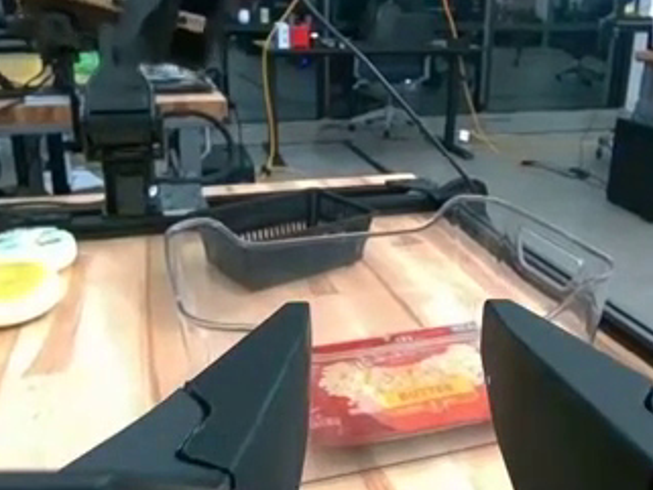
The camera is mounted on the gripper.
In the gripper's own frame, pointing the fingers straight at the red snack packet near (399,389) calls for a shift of 0.02 metres to the right and 0.18 metres down.
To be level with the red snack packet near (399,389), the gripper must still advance 0.25 metres.
